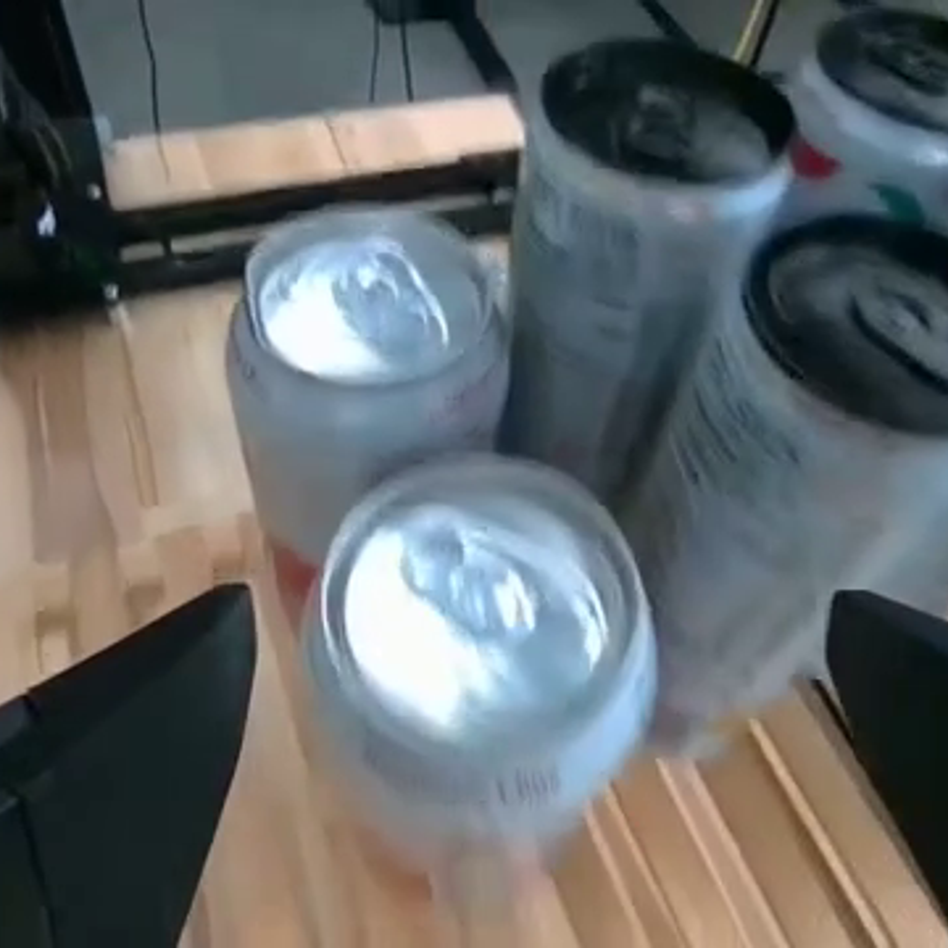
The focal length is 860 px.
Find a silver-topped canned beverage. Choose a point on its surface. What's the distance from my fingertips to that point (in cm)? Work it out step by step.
Where the fingertips would meet: pixel (565, 619), depth ≈ 10.9 cm
Silver-topped canned beverage: pixel (369, 333), depth ≈ 17.7 cm
Ahead = object depth - fingertip depth = 17.7 - 10.9 = 6.8 cm
Right of the fingertips ≈ -3.4 cm
Down from the fingertips ≈ -4.8 cm
Total distance = √(ahead² + right² + down²) = √(6.8² + (-3.4)² + (-4.8)²) = 9.0 cm
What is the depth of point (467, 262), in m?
0.191
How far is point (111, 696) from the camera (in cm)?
7.4
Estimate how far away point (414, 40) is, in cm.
242.0
